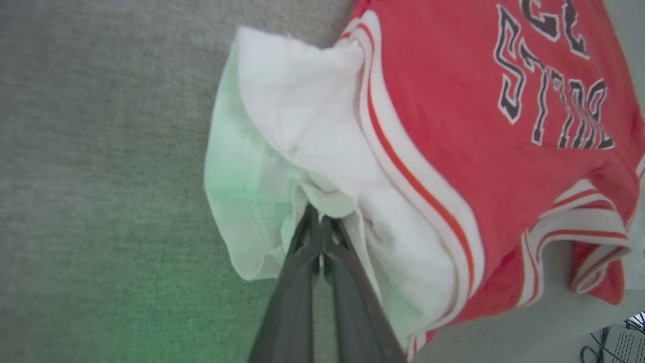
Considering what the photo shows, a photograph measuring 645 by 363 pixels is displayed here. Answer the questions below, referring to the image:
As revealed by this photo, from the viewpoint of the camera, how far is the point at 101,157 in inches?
2.94

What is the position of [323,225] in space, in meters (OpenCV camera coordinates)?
(0.000, 0.018, 0.086)

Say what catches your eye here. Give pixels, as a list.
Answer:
- white sleeve (281,125)

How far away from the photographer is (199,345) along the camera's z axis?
0.284 feet

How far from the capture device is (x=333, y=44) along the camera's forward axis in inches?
3.89

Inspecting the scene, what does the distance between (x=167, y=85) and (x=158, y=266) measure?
0.198 ft

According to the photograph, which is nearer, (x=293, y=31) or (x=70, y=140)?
(x=70, y=140)

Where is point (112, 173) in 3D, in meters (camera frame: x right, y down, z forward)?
(-0.066, 0.000, 0.076)

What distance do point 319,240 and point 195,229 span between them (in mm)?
43

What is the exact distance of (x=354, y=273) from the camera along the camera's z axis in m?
0.066

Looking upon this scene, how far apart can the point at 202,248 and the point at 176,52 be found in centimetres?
6.7

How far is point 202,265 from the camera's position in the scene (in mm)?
86

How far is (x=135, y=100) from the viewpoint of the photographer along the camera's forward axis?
3.04 inches

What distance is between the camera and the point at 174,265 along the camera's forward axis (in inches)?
3.26

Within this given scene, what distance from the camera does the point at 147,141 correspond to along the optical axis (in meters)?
0.079

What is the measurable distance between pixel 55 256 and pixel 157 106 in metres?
0.057
